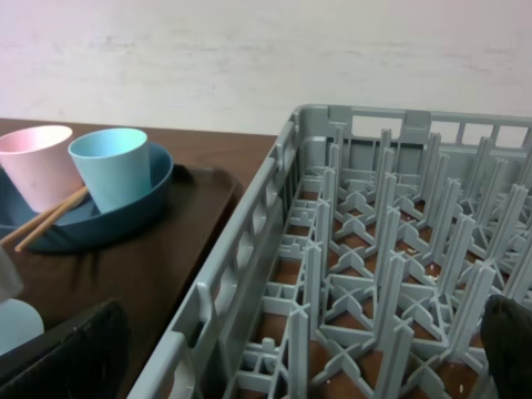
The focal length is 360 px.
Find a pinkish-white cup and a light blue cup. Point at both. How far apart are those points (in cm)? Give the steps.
Pinkish-white cup: pixel (30, 151), depth ≈ 35.1 cm
Light blue cup: pixel (109, 162), depth ≈ 34.6 cm
Offset in the image plane ≈ 8.2 cm
Depth offset = 35.1 − 34.6 = 0.5 cm
Straight-line distance = √(offset in the image plane² + depth offset²) = √(8.2² + 0.5²) = 8.2 cm
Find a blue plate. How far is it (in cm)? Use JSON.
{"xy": [87, 228], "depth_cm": 33.7}
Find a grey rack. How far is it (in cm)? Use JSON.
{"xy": [353, 317], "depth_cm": 28.6}
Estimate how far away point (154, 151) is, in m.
0.427
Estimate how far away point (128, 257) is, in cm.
35.2
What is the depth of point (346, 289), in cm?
30.6
